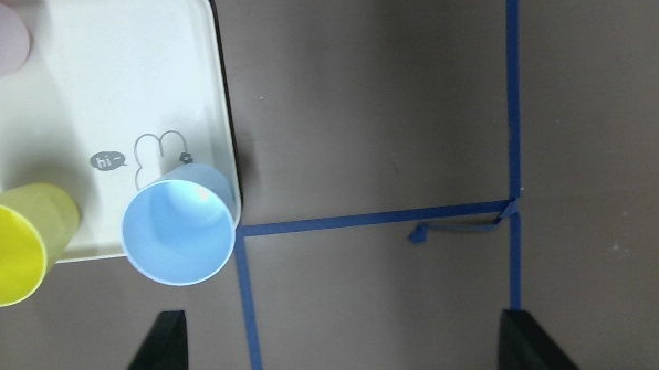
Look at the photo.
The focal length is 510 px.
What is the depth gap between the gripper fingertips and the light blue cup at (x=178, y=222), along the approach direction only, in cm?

about 25.3 centimeters

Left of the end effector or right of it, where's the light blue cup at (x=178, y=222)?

left

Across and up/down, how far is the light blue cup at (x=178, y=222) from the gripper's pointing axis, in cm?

12.0 centimeters left, 4.1 centimeters down

